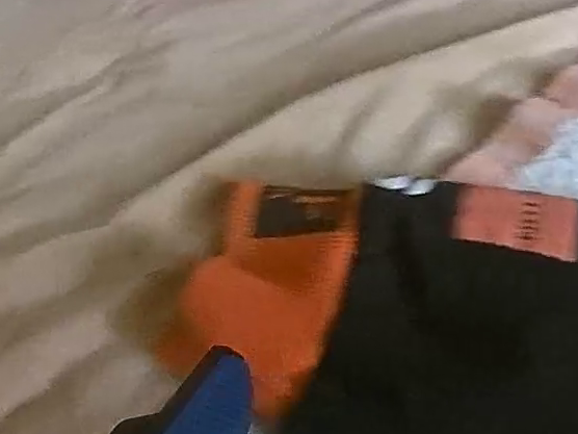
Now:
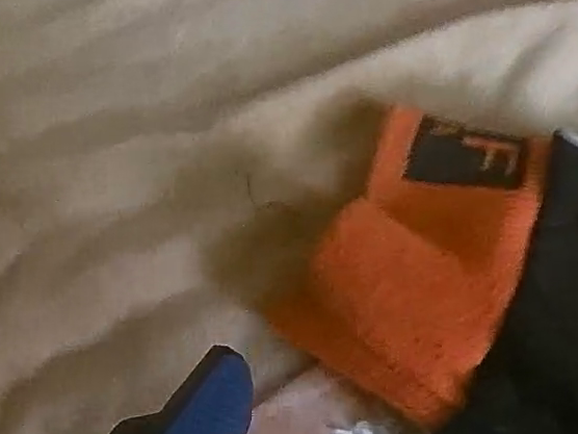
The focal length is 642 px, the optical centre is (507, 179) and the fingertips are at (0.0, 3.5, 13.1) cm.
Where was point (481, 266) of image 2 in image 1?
[309, 294]
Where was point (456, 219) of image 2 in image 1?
[292, 261]
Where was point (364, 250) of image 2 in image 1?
[214, 295]
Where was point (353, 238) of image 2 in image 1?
[206, 288]
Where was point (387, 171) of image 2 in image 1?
[238, 233]
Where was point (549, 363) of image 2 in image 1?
[370, 362]
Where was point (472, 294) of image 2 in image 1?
[303, 316]
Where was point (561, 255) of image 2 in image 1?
[376, 275]
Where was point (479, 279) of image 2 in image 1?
[308, 304]
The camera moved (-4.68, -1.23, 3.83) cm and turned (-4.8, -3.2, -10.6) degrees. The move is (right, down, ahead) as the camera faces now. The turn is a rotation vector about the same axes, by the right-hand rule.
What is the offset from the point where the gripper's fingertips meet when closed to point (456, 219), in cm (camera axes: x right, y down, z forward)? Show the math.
In image 1: (292, 261)
Lens distortion: too large to triangulate
Estimated depth ≈ 15.9 cm
Right of the camera = (x − centre x) × depth / focal length = (456 − 507) × 15.9 / 642 = -1.3 cm
Down from the camera = (y − centre y) × depth / focal length = (219 − 179) × 15.9 / 642 = 1.0 cm
From the fingertips = (right, down, depth) − fingertips = (-1.3, 1.0, 15.9) − (0.0, 3.5, 13.1) = (-1.3, -2.5, 2.8) cm
Between the fingers? no
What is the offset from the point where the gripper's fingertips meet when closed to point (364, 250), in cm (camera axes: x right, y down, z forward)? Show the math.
In image 1: (214, 295)
Lens distortion: too large to triangulate
Estimated depth ≈ 13.8 cm
Right of the camera = (x − centre x) × depth / focal length = (364 − 507) × 13.8 / 642 = -3.1 cm
Down from the camera = (y − centre y) × depth / focal length = (250 − 179) × 13.8 / 642 = 1.5 cm
From the fingertips = (right, down, depth) − fingertips = (-3.1, 1.5, 13.8) − (0.0, 3.5, 13.1) = (-3.1, -2.0, 0.7) cm
Between the fingers? maybe
